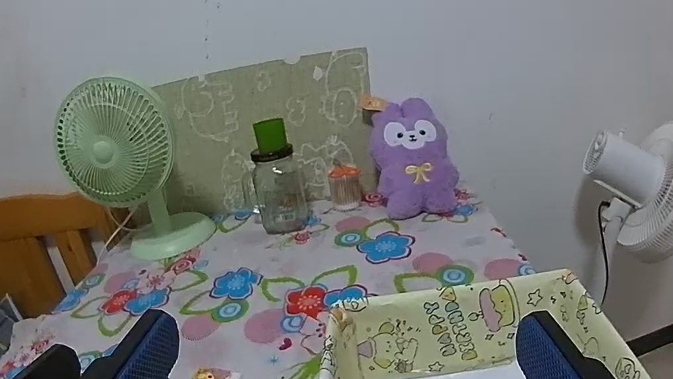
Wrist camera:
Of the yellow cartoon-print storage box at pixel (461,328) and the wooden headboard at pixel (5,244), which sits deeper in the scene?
wooden headboard
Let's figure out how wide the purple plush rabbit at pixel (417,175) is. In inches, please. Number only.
4.7
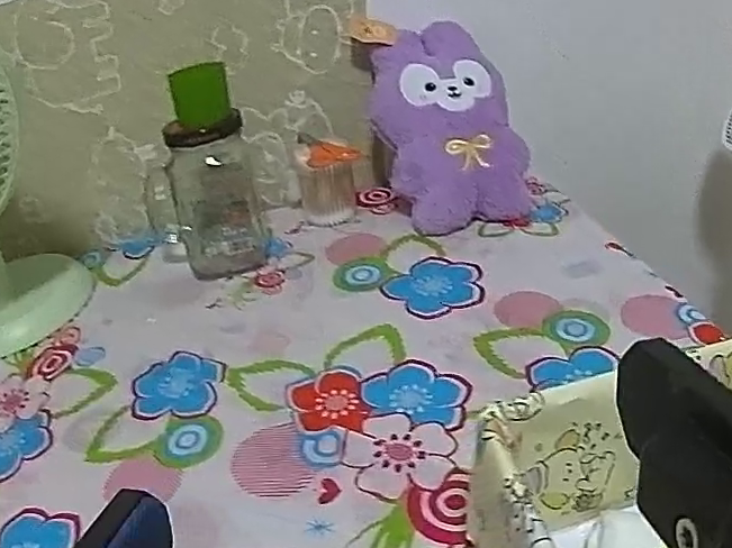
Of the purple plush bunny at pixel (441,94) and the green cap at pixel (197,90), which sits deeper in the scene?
purple plush bunny
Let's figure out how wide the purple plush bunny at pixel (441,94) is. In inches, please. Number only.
4.6
